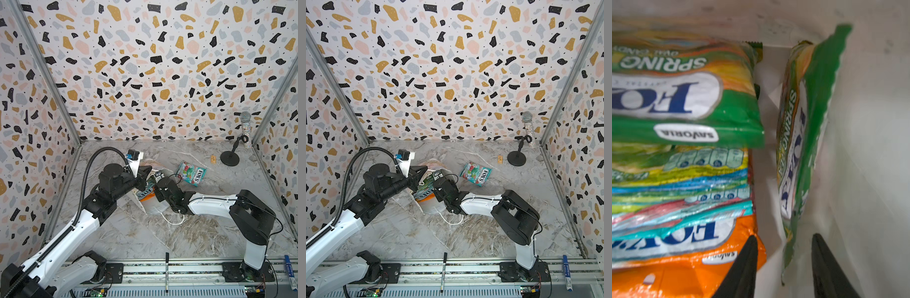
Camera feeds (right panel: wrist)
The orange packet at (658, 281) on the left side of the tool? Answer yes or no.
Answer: Yes.
